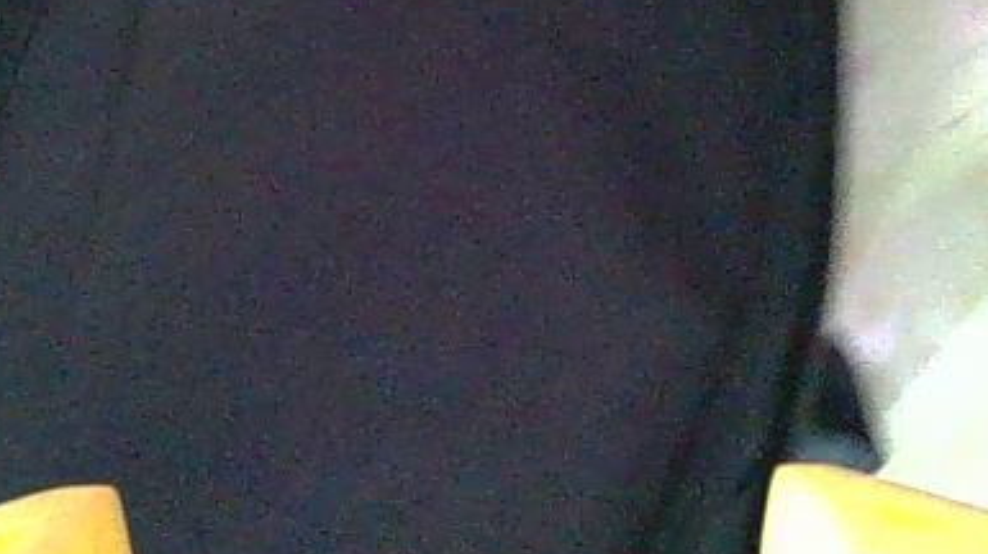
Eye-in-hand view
With 6cm more along my pointing direction, would I still be short of the bag seen at (368, 155)? Yes or no?
yes
What's the left-right separation from the fingertips to the bag seen at (368, 155) (centimetres)? Answer in a sentence.
That's 1.4cm to the left.
